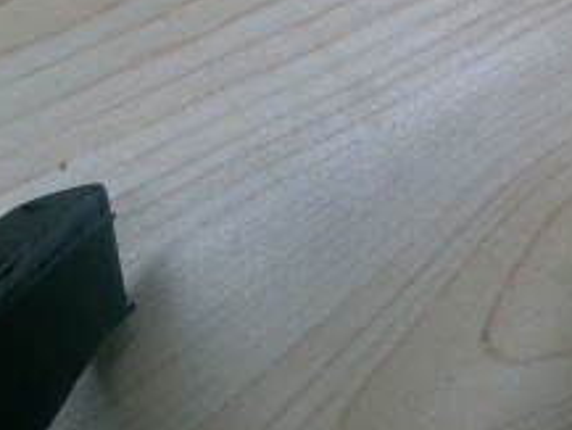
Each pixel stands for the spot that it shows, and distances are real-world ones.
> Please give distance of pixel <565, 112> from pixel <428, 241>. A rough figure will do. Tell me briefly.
The estimated distance from pixel <428, 241> to pixel <565, 112> is 41 millimetres.
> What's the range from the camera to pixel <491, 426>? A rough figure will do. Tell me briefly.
The depth of pixel <491, 426> is 91 millimetres.
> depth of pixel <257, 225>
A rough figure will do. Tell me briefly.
The range from the camera to pixel <257, 225> is 110 millimetres.
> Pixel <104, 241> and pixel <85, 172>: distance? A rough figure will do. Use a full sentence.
In the real scene, pixel <104, 241> and pixel <85, 172> are separated by 37 millimetres, point to point.
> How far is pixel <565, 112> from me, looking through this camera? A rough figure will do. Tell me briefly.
The distance from the camera to pixel <565, 112> is 112 millimetres.
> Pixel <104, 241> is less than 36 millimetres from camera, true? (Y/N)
N
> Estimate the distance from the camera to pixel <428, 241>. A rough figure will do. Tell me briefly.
The camera is separated from pixel <428, 241> by 105 millimetres.
